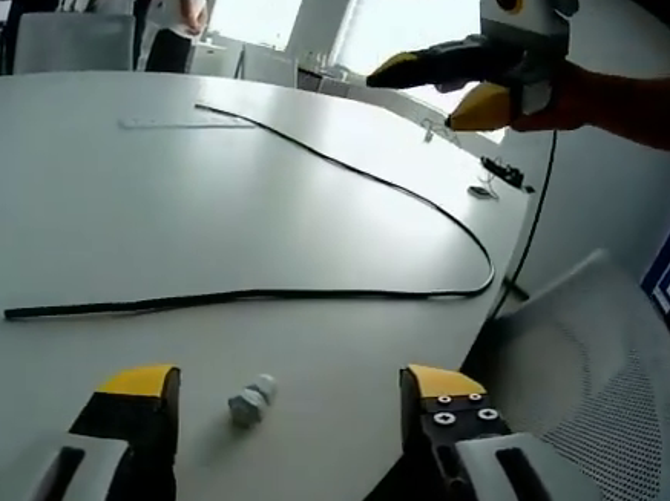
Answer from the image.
[request] Give me the depth of the gland at (250,397). (in m) Answer in JSON.
[reply] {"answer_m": 0.173}
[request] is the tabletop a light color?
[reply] yes, it's white or light grey
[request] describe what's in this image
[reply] A gripper with yellow-tipped black fingers is over a small grey fitting on a white table, with a long black cable curving behind it, another yellow-tipped gripper held up at the top right, and chairs and a person in the background.
[request] camera to the spot at pixel (407,141) longer than camera to the spot at pixel (215,373)? Answer in JSON.
[reply] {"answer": true}
[request] How far back from the spot at pixel (331,419) is the spot at pixel (437,337) along the optical axis? (in m) Answer in JSON.
[reply] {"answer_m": 0.111}
[request] the depth at the spot at pixel (129,429)? (in m) Answer in JSON.
[reply] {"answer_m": 0.063}
